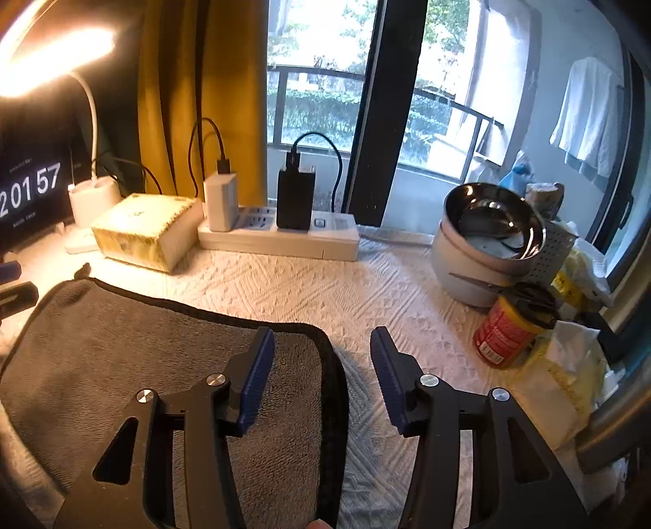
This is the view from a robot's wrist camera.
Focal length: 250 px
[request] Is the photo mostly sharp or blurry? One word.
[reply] Sharp
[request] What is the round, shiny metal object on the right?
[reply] It looks like a stainless steel pot or bowl.
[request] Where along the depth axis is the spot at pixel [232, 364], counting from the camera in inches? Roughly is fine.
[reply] 3 in
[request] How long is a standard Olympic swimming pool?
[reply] 50 metres
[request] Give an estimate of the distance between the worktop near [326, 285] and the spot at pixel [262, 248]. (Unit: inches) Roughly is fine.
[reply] 3 in
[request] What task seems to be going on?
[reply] It isn't clear, but two black grippers are held open over a grey cloth on a table.
